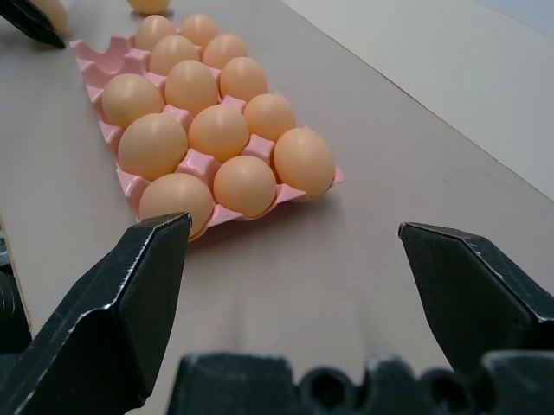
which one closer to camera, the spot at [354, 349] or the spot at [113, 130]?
The spot at [354, 349]

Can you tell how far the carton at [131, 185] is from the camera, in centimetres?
20.2 cm

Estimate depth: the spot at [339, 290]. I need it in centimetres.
19.9 cm

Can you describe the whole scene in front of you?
A tray holding rows of egg-like objects sits on a pale tabletop, with a couple more of them outside it near the top left. The dark jaws of your gripper are open at the lower left and right. Another dark, pointed object reaches in at the upper left.

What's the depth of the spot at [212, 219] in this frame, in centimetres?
19.2 cm

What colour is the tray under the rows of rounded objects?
Light pink

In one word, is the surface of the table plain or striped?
Plain

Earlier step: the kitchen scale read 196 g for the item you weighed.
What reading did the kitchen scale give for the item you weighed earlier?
The kitchen scale read 196 g.

